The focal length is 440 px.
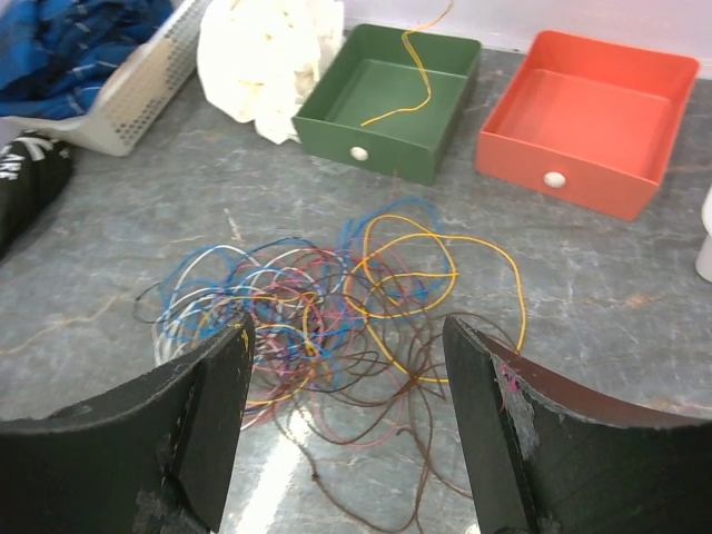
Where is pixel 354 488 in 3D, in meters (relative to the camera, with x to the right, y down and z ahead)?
(0.000, 0.203, 0.397)

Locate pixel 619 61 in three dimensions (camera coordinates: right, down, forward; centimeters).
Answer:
(32.5, -25.3, 52.7)

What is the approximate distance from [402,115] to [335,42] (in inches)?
6.31

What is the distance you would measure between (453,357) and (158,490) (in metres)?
0.089

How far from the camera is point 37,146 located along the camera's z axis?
23.79 inches

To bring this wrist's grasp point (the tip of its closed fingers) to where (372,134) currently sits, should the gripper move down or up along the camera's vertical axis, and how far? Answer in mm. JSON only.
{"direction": "up", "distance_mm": 173}

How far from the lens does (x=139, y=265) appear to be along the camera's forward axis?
55.1cm

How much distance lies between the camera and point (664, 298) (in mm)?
430

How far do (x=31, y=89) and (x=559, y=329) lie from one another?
659mm

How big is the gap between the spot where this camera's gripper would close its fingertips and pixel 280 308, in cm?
34.9

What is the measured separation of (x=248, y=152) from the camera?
609 millimetres

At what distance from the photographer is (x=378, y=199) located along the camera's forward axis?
53.8cm

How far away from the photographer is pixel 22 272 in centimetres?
57.7

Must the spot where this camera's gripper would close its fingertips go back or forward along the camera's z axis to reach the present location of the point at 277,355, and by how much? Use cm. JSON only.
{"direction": "forward", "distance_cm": 31.2}

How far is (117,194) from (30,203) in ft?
0.362

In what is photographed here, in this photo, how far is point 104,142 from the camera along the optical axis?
608 millimetres

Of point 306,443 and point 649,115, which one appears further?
point 649,115

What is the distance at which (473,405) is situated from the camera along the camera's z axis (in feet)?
0.374

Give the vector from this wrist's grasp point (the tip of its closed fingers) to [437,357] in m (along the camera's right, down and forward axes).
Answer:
(0.086, 0.070, 0.290)

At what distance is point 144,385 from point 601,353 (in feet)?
1.429

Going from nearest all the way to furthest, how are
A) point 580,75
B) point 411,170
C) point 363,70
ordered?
point 411,170 → point 580,75 → point 363,70

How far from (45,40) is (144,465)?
62.1 cm

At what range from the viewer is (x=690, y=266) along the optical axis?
441 millimetres

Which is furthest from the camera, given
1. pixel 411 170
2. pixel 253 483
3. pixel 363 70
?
pixel 363 70

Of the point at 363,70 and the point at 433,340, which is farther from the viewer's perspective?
the point at 363,70

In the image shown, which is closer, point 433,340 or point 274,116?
point 433,340

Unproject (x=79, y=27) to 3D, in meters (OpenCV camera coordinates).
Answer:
(-0.333, -0.292, 0.522)
